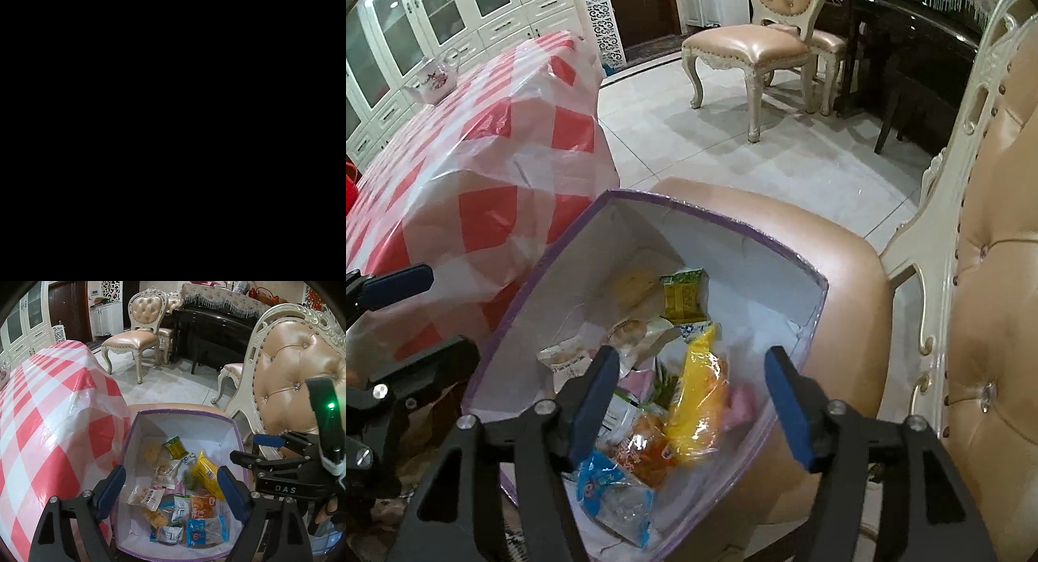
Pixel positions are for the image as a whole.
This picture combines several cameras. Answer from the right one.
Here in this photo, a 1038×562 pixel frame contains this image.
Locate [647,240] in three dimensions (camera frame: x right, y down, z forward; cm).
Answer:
(-5.5, -5.1, 35.6)

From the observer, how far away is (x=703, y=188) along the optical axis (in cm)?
48.4

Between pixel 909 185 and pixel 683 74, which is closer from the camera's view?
pixel 909 185

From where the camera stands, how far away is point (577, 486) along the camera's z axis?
215 mm

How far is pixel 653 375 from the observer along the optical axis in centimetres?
29.5

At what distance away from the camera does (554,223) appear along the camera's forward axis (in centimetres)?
25.8

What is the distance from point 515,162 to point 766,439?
1.002 ft

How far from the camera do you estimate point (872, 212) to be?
995 millimetres

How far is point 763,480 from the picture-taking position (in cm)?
24.8

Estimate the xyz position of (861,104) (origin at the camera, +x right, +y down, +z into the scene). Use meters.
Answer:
(1.061, -1.094, 1.320)

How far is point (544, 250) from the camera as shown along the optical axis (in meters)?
0.263

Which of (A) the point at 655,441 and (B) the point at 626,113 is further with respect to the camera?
(B) the point at 626,113

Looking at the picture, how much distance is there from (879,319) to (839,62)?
148.1cm

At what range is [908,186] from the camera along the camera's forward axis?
1041mm

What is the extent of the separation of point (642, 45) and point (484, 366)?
3735 mm

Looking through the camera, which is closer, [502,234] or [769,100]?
[502,234]

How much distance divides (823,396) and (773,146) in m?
1.399
